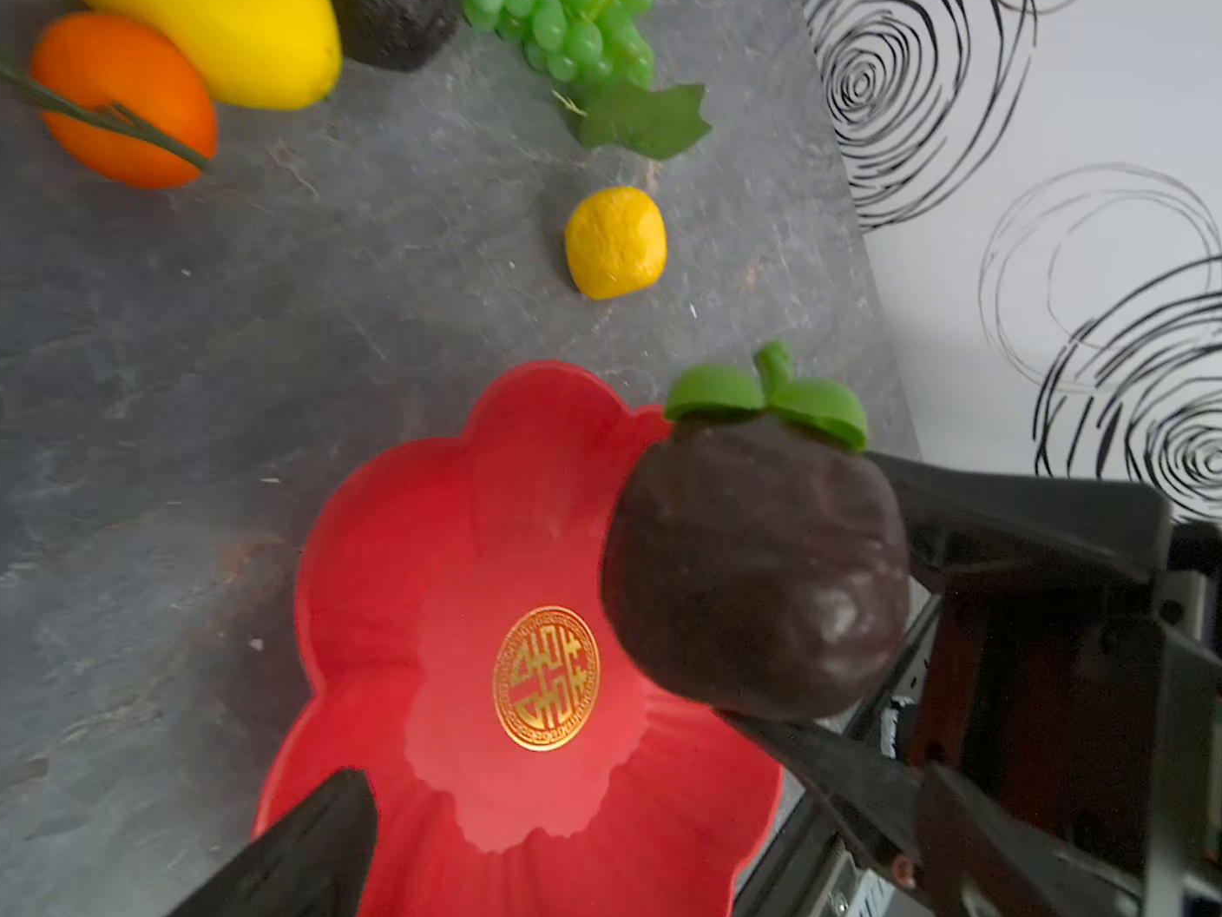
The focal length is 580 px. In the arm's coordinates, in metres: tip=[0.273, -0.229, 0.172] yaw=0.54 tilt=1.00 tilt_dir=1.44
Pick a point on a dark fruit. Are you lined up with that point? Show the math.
Dark fruit: at (754, 573)
Going straight down, the gripper lands at: (351, 715)
Offset right in the image ~ 0.004 m
Offset up in the image ~ 0.032 m
Image right, in the arm's axes = (cos(yaw), sin(yaw)) = (cos(0.54), sin(0.54)) = (0.858, 0.514)
Image up, in the arm's axes = (-sin(yaw), cos(yaw)) = (-0.514, 0.858)
Move = offset right * image right + offset up * image up = 0.004 * (0.858, 0.514) + 0.032 * (-0.514, 0.858) = (-0.013, 0.030) m
Goal = tip + move = (0.273, -0.229) + (-0.013, 0.030) = (0.260, -0.199) m
Distance to move = sqrt((-0.013)**2 + 0.030**2) = 0.033 m
Lined up (within 0.02 m)? 0.033 >= 0.02, so no
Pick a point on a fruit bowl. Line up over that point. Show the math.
Fruit bowl: at (469, 511)
Going straight down, the gripper lands at: (351, 715)
Offset right in the image ~ 0.043 m
Offset up in the image ~ 0.068 m
Image right, in the arm's axes = (cos(yaw), sin(yaw)) = (cos(0.54), sin(0.54)) = (0.858, 0.514)
Image up, in the arm's axes = (-sin(yaw), cos(yaw)) = (-0.514, 0.858)
Move = offset right * image right + offset up * image up = 0.043 * (0.858, 0.514) + 0.068 * (-0.514, 0.858) = (0.002, 0.080) m
Goal = tip + move = (0.273, -0.229) + (0.002, 0.080) = (0.275, -0.149) m
Distance to move = sqrt(0.002**2 + 0.080**2) = 0.080 m
Lined up before moving (within 0.02 m)? 0.080 >= 0.02, so no
